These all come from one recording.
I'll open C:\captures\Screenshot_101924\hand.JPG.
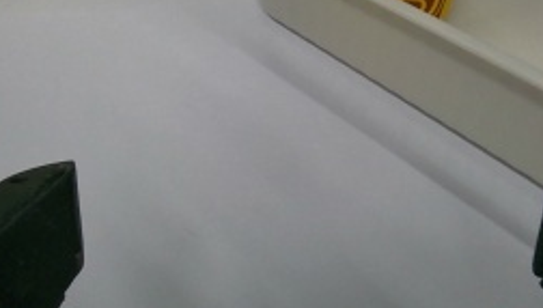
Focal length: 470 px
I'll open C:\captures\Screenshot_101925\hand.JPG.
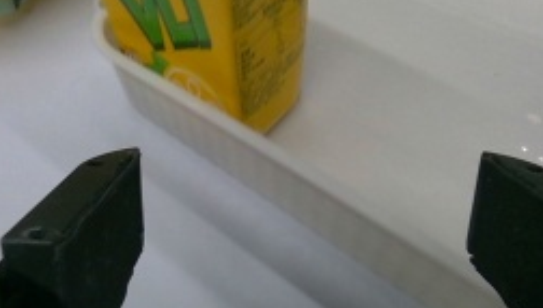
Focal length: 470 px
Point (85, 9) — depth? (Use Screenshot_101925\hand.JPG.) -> It's about 23.6cm away.
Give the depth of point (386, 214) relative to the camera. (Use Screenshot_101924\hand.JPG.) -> About 14.1cm from the camera.
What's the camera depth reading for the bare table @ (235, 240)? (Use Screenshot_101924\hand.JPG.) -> Around 13.8cm.
